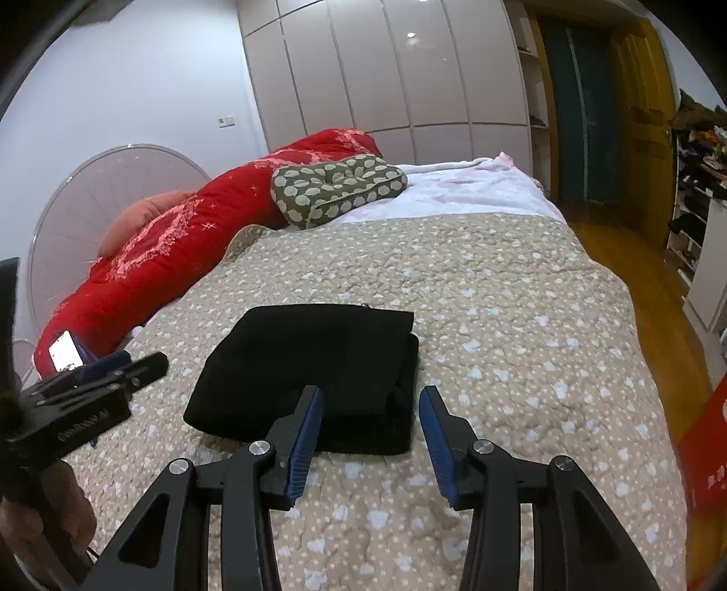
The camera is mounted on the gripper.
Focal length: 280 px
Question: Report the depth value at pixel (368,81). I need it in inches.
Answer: 57.8 in

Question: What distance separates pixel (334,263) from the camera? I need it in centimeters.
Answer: 46.0 cm

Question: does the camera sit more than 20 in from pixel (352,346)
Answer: no

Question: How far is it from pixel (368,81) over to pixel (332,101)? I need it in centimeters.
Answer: 32.6 cm

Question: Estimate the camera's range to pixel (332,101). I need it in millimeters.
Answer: 1641 mm

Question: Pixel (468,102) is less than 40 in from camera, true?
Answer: no

